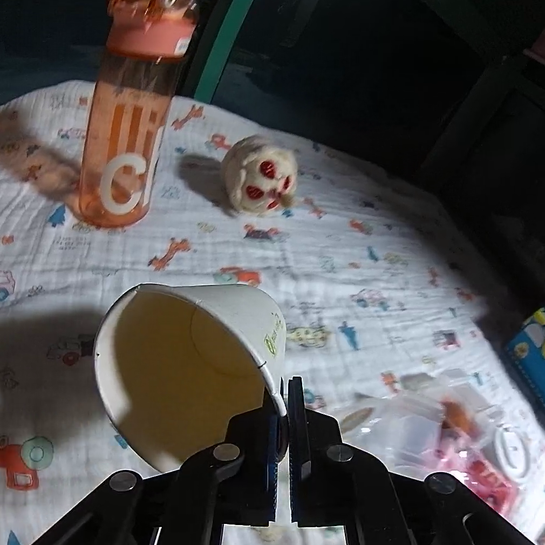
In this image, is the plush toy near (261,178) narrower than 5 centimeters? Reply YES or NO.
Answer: NO
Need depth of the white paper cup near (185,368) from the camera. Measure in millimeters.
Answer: It's roughly 157 millimeters from the lens.
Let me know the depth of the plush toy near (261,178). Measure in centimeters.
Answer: I'd say 33.0 centimeters.
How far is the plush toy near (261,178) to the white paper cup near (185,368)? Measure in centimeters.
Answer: I get 23.8 centimeters.
